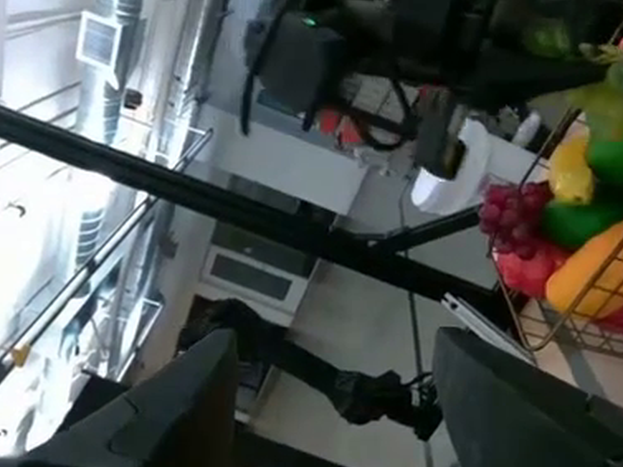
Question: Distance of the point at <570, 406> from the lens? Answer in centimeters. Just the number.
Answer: 7.0

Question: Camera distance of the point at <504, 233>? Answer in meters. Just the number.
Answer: 0.510

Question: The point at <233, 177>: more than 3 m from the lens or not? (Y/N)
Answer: Y

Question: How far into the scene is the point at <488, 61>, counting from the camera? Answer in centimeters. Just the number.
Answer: 36.9

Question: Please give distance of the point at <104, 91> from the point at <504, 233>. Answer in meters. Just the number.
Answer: 3.958

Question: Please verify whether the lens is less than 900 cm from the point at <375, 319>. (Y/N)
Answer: Y

